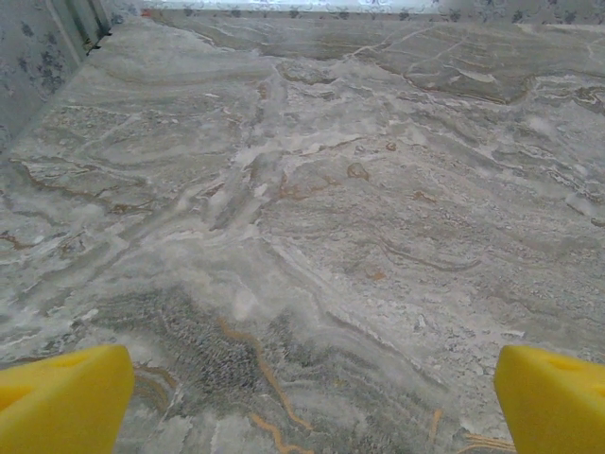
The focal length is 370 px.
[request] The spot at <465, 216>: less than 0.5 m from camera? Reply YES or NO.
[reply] YES
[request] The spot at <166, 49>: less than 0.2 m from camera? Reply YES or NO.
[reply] NO
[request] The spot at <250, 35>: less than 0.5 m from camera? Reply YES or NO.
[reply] YES
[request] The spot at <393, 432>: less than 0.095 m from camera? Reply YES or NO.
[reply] NO
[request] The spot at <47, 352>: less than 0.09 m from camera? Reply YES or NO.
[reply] NO
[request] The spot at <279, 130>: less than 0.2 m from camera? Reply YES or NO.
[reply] NO
